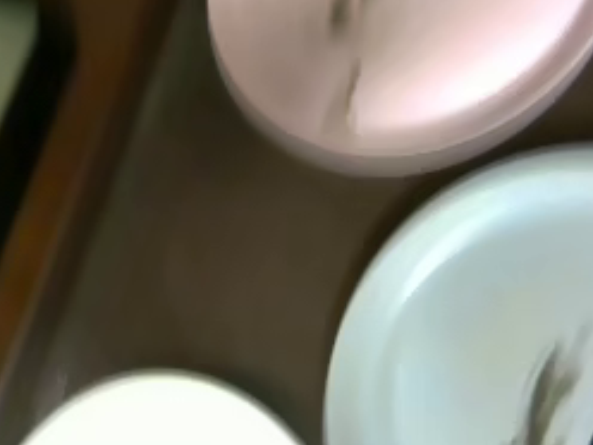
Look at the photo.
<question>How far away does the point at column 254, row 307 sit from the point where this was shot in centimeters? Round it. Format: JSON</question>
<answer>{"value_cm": 37}</answer>
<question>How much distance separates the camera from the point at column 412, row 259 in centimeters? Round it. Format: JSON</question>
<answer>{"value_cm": 33}</answer>
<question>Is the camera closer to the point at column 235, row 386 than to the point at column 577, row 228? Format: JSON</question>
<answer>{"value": false}</answer>
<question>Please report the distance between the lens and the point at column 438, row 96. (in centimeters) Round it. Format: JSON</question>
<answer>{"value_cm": 35}</answer>
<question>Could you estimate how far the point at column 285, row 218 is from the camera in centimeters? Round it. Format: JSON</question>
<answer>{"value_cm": 37}</answer>
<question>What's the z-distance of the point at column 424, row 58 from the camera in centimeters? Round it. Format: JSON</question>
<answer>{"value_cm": 36}</answer>
